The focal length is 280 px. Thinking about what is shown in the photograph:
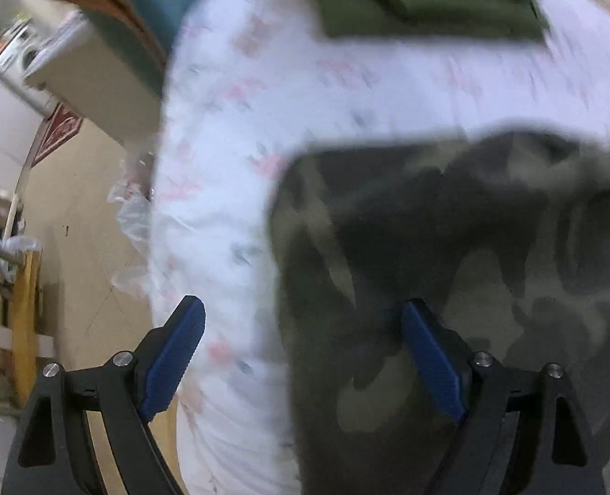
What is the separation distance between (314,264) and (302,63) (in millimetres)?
197

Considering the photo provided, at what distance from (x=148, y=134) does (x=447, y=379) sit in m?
0.753

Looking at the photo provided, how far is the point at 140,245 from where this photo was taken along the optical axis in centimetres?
60.0

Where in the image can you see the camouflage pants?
(460, 279)

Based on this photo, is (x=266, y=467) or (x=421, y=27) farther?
(x=421, y=27)

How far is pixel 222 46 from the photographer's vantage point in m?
0.222

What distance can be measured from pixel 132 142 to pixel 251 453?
76.3 centimetres

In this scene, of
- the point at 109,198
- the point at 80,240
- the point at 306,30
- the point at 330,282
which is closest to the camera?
the point at 330,282

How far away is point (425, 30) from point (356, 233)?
0.766 ft

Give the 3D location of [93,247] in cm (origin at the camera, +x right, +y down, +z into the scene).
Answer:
(-77.5, 1.7, 82.7)

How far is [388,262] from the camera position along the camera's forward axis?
11.2cm

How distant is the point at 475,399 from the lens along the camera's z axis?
0.056m

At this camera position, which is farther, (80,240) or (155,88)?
(80,240)

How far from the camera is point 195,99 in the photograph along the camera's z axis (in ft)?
0.716

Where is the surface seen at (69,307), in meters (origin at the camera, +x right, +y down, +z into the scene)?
(-0.906, 0.254, 0.795)

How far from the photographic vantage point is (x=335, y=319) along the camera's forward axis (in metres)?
0.115

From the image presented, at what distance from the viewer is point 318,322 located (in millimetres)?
118

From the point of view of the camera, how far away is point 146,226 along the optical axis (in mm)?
564

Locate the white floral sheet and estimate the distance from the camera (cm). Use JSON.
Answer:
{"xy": [227, 124], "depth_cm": 20.7}
